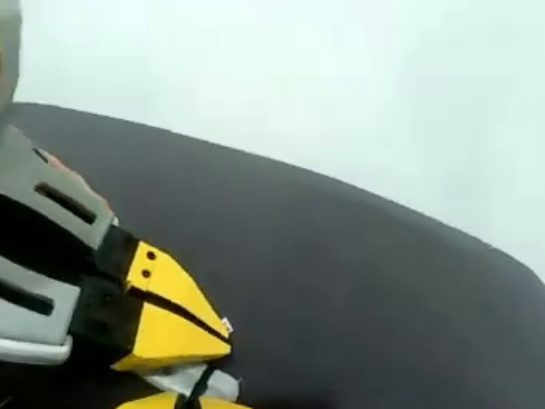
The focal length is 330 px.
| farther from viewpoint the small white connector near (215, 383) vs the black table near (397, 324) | the black table |
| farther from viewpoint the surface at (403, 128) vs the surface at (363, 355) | the surface at (403, 128) |
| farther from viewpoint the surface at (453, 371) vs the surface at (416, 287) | the surface at (416, 287) |
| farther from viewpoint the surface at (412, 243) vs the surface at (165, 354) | the surface at (412, 243) |
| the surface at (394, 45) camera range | 382 mm |
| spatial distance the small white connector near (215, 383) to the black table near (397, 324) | 142 mm |
